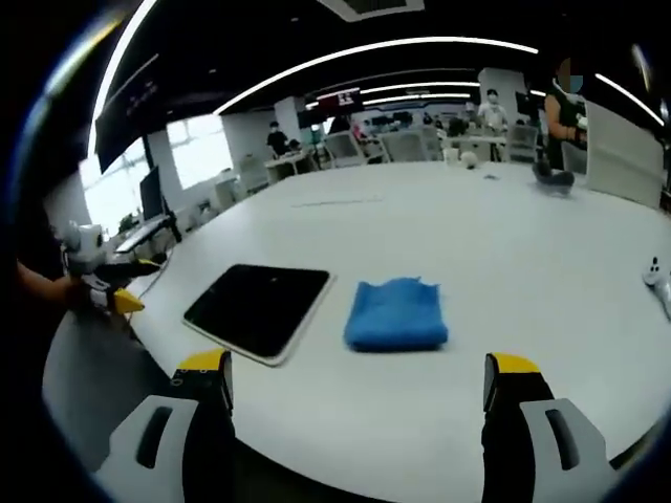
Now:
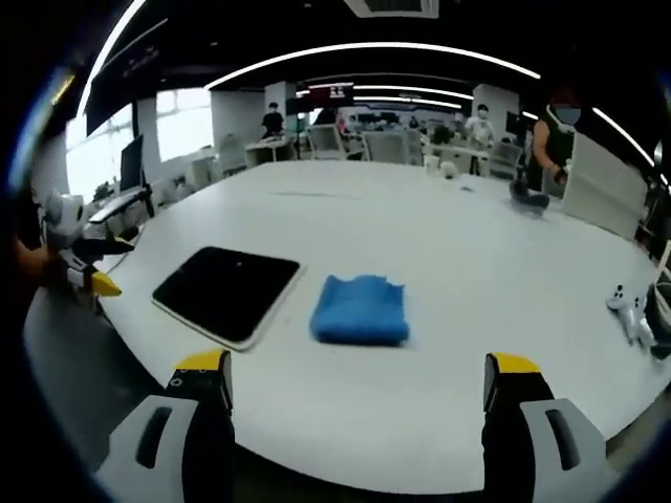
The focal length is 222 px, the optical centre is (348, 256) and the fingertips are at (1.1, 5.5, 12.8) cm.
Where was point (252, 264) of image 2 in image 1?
[283, 278]
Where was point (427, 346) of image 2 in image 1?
[465, 346]
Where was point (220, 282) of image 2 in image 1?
[251, 299]
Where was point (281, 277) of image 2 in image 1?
[312, 288]
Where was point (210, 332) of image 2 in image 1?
[242, 349]
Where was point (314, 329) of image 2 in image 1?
[348, 339]
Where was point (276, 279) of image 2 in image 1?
[306, 291]
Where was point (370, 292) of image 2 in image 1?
[404, 295]
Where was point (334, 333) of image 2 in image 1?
[369, 341]
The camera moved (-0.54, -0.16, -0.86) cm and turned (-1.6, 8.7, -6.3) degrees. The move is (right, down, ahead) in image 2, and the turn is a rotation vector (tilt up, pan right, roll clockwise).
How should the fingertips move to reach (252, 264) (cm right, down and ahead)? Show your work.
Match in image 1: (283, 278)
Lens distortion: too large to triangulate
Depth by eye ≈ 32.0 cm
Right of the camera ≈ -15.0 cm
Down from the camera ≈ 1.3 cm
From the fingertips = (right, down, depth) − fingertips = (-15.0, 1.3, 32.0) − (1.1, 5.5, 12.8) = (-16.1, -4.2, 19.2) cm
Would the fingertips close on that exact spot? no
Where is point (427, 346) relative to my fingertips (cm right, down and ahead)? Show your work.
Match in image 1: (465, 346)
Lens distortion: too large to triangulate
Depth by eye ≈ 20.3 cm
Right of the camera ≈ 8.0 cm
Down from the camera ≈ 9.2 cm
From the fingertips = (right, down, depth) − fingertips = (8.0, 9.2, 20.3) − (1.1, 5.5, 12.8) = (6.9, 3.7, 7.5) cm
Would the fingertips close on that exact spot? no
